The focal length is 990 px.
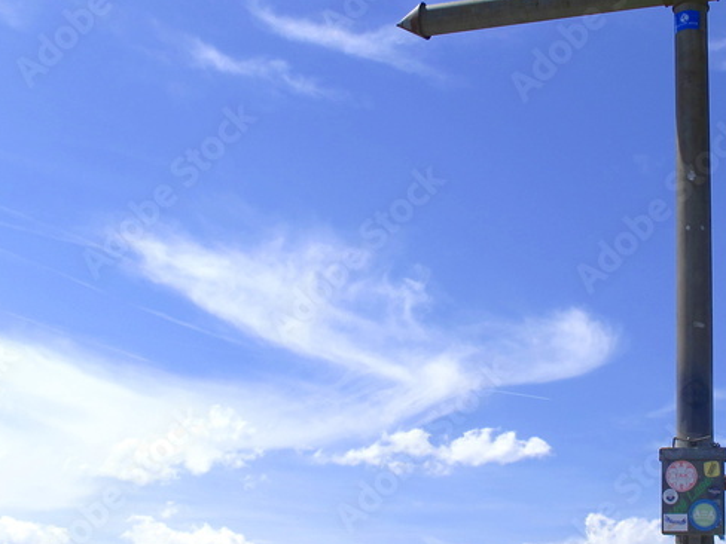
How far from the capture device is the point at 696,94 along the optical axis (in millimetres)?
8280

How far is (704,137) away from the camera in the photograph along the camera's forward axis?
8.21m

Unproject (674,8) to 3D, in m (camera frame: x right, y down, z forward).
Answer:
(2.77, -2.36, 8.60)

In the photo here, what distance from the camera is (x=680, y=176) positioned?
817cm

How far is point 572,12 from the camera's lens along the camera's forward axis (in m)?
8.85

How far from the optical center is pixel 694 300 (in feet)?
25.8

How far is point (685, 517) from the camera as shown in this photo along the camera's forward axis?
748 cm

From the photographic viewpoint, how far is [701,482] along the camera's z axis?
7.51 metres

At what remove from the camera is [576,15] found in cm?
890

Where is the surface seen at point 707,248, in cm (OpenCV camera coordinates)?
(286, -20, 794)

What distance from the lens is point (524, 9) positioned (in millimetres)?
9056
